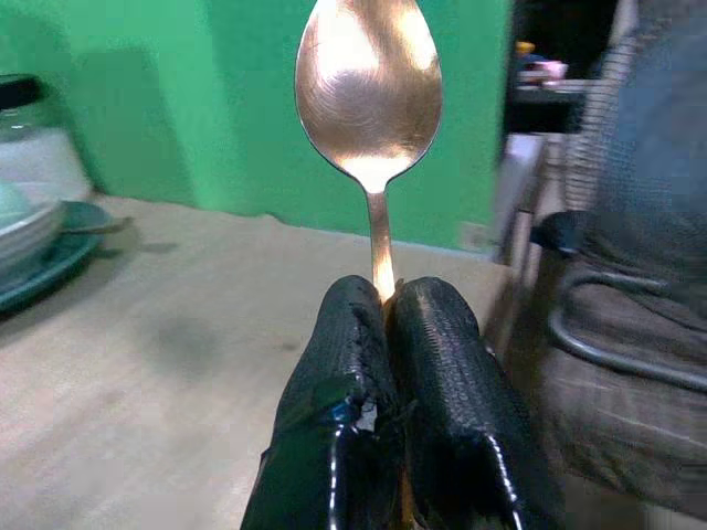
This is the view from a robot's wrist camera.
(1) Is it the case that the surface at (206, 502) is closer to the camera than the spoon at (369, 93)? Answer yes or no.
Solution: no
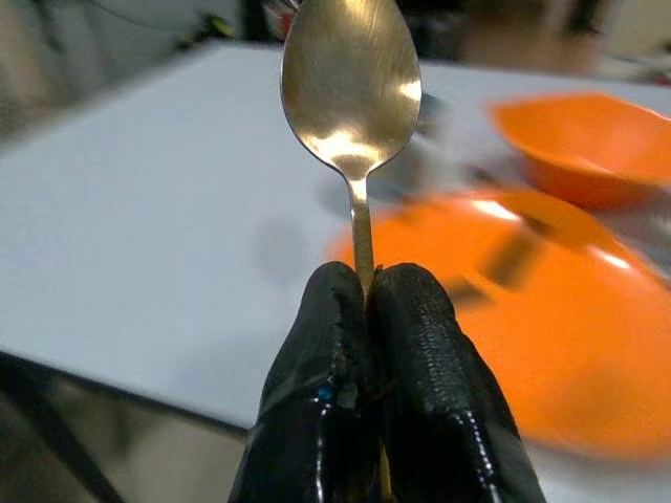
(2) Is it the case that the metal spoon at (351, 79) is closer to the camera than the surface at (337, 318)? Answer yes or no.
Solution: no
